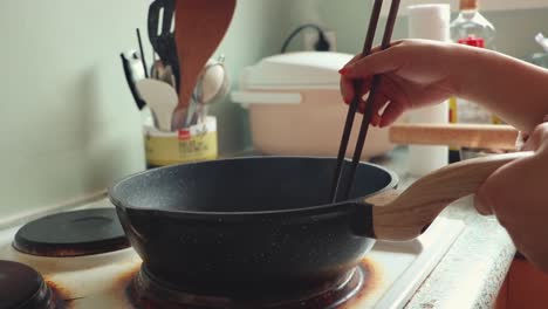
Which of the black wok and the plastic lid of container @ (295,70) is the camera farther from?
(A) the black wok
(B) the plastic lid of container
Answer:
(B)
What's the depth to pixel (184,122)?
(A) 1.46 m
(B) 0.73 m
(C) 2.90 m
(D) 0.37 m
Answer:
(A)
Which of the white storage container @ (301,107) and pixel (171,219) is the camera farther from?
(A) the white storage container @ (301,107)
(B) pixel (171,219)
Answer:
(A)
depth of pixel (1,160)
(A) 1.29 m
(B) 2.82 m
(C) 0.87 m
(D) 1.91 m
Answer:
(A)
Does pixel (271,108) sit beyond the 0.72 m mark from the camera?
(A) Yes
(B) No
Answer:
(A)
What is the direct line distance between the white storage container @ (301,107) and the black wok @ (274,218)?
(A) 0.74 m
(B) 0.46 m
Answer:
(A)
